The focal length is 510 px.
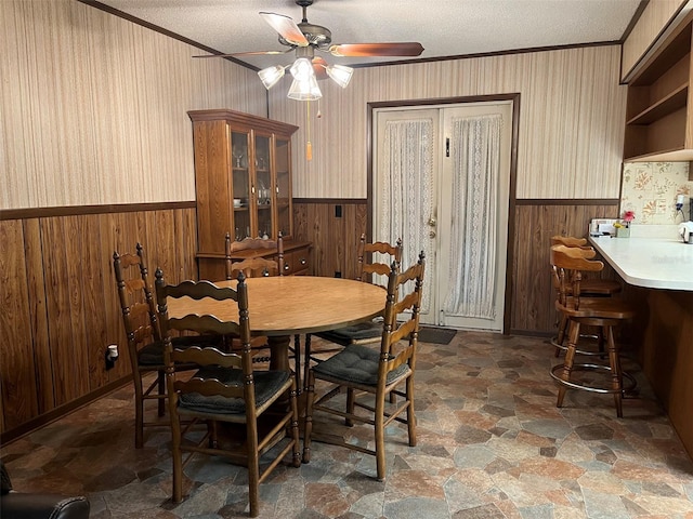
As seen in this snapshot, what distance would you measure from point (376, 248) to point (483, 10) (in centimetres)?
174

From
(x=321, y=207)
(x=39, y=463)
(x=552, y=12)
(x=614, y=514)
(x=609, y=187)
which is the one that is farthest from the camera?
(x=321, y=207)

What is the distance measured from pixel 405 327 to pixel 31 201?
217 cm

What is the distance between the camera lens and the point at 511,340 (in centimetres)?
455

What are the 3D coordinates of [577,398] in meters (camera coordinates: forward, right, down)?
(3.25, 1.47, 0.89)

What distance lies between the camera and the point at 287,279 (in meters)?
3.39

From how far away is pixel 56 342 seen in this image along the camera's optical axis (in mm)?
3041

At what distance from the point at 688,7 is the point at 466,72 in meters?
2.10

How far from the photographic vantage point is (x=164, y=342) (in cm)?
210

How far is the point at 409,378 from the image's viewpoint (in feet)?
8.72

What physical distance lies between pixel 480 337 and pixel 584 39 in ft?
8.63

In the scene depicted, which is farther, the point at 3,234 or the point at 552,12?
the point at 552,12

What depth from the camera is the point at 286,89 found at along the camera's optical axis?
520 cm

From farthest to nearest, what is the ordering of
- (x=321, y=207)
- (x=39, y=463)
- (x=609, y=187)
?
1. (x=321, y=207)
2. (x=609, y=187)
3. (x=39, y=463)

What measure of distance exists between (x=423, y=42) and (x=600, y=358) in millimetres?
2871

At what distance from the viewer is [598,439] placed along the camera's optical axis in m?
2.75

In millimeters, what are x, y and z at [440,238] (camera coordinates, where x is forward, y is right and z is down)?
(4895, 899, -203)

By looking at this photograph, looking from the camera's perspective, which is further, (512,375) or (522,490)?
(512,375)

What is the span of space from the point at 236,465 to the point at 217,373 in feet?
1.59

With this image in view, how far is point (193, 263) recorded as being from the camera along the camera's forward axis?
166 inches

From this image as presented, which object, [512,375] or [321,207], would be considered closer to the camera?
[512,375]

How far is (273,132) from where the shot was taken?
4.74m

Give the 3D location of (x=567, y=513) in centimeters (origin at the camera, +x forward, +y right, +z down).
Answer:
(215, 93, 107)
